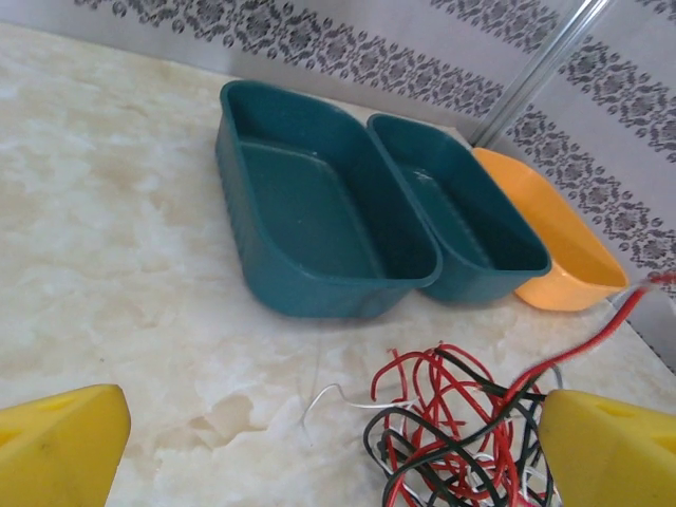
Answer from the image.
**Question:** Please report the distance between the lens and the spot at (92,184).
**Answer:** Around 31.3 centimetres

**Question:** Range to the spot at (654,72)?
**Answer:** Around 61.9 centimetres

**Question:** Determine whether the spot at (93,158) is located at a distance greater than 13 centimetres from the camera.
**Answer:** Yes

